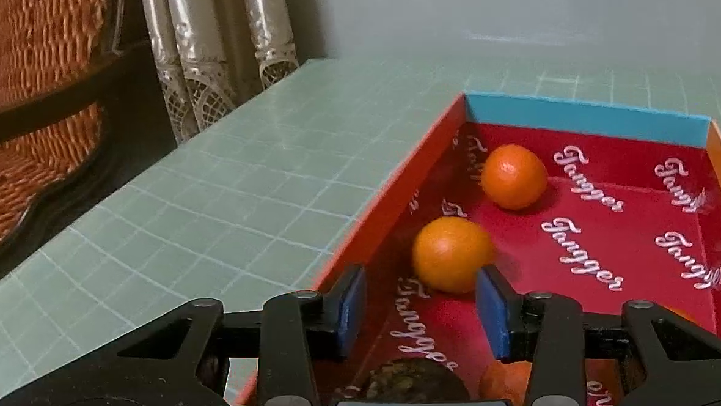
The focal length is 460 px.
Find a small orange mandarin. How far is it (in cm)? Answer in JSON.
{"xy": [451, 249], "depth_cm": 20.1}
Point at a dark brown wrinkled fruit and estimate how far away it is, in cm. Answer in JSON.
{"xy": [420, 381], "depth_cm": 14.9}
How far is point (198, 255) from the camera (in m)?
0.26
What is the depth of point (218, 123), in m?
0.44
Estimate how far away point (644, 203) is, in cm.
26.2
